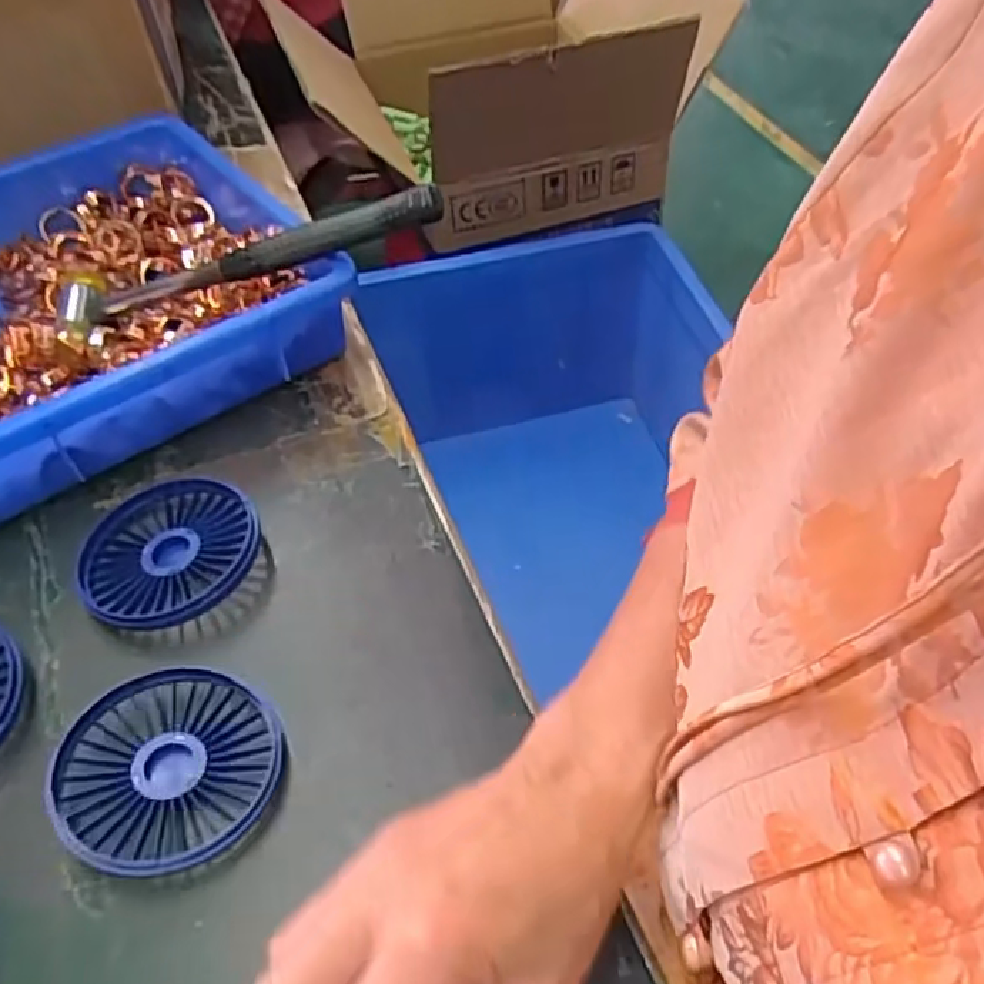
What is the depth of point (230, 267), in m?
0.483
